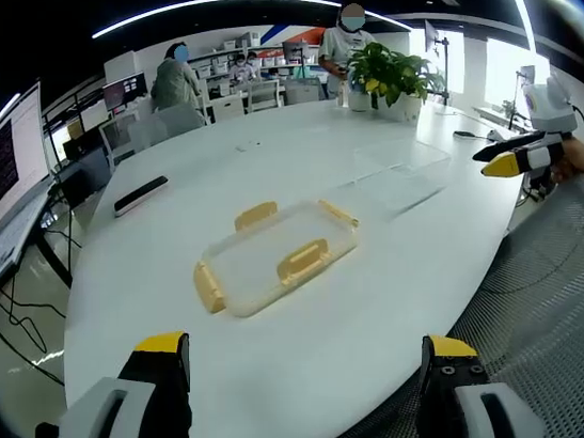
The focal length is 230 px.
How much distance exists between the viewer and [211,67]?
3.712 meters

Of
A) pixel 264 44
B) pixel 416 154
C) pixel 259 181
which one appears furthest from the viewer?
pixel 264 44

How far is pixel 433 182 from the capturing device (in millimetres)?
367

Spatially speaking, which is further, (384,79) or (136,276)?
(384,79)

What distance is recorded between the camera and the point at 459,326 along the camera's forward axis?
15.7 centimetres

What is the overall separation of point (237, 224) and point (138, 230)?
223 millimetres

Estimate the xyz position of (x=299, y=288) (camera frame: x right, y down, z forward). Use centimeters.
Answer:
(0.7, 6.9, 21.7)

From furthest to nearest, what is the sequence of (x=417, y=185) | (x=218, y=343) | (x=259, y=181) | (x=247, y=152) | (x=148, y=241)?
(x=247, y=152), (x=259, y=181), (x=417, y=185), (x=148, y=241), (x=218, y=343)

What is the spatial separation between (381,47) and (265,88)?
2.650 metres

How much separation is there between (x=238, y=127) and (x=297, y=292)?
814 mm

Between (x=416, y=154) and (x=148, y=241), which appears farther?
(x=416, y=154)

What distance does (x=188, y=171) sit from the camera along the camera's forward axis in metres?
0.521

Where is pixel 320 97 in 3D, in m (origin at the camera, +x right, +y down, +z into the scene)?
(0.360, -1.636, 2.719)

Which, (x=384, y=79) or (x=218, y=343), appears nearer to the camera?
(x=218, y=343)

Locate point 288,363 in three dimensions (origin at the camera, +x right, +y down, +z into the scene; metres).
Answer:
(-0.004, 0.117, 0.156)

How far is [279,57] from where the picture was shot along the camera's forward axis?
3.975 m

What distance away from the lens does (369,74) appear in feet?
2.334

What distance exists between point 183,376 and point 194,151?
713mm

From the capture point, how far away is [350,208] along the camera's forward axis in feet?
1.040

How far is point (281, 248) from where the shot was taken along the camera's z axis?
0.263 m

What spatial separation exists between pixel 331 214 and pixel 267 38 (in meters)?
5.172

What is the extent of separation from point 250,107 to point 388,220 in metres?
3.238

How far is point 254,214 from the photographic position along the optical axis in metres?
0.278
